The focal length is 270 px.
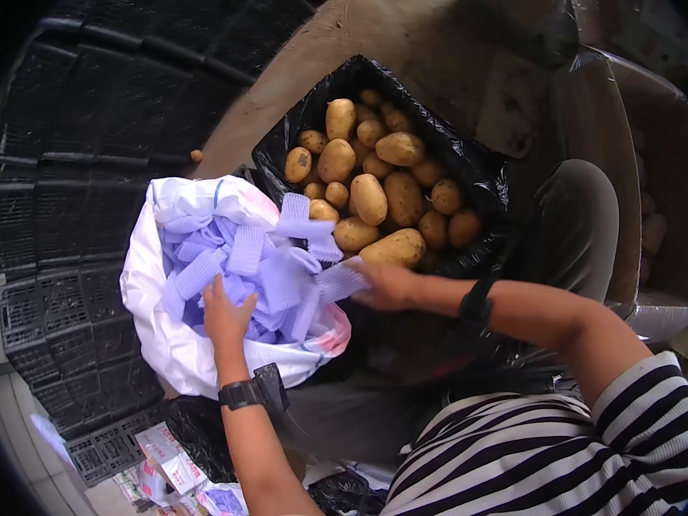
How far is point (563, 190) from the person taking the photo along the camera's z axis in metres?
0.248

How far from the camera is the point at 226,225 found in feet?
1.591

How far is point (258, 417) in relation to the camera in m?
0.292

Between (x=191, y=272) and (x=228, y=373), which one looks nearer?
(x=228, y=373)

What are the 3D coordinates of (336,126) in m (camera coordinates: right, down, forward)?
(-0.019, -0.278, 0.507)

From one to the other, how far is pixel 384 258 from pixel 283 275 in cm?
18.8

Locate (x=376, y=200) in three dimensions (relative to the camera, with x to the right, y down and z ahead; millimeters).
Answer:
(59, -107, 479)

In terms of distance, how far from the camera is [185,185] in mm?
413

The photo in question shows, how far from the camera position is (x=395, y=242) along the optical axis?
47.2 centimetres

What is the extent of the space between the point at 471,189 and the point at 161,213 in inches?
22.20

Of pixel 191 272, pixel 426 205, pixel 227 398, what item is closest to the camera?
pixel 227 398

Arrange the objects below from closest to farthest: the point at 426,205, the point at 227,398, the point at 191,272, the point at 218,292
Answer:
the point at 227,398 → the point at 218,292 → the point at 191,272 → the point at 426,205

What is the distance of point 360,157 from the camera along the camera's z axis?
541 mm

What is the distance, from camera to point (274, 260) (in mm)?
493

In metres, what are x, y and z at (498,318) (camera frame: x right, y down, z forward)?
(0.168, 0.065, 0.246)

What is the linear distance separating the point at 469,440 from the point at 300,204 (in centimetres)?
49.9

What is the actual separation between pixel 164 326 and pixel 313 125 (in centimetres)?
52.1

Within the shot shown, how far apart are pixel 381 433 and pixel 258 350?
247mm

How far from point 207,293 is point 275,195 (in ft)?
0.862

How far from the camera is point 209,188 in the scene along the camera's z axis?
43.3 cm

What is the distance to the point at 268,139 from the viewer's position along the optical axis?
55.0cm

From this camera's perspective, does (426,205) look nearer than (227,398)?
No
